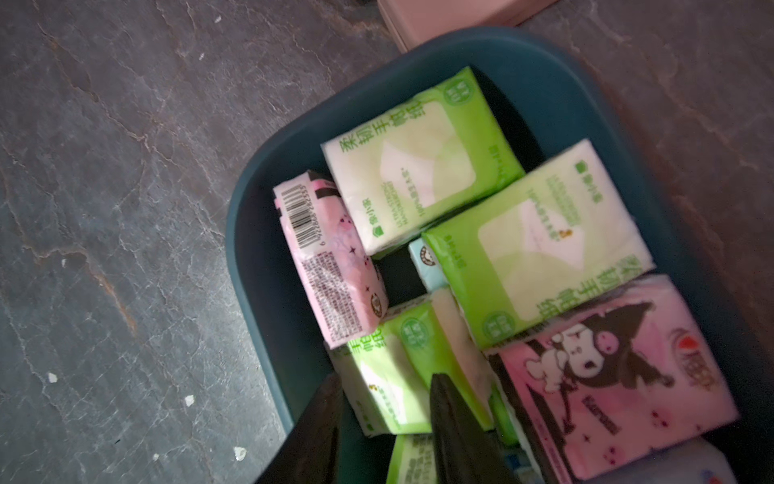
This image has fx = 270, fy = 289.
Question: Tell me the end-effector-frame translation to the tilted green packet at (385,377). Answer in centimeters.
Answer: right: 0.1cm / down: 2.3cm / forward: 2.3cm

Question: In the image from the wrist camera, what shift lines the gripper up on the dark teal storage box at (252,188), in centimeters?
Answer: left: 5.9cm / up: 5.2cm

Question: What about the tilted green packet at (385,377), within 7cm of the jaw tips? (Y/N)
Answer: Y

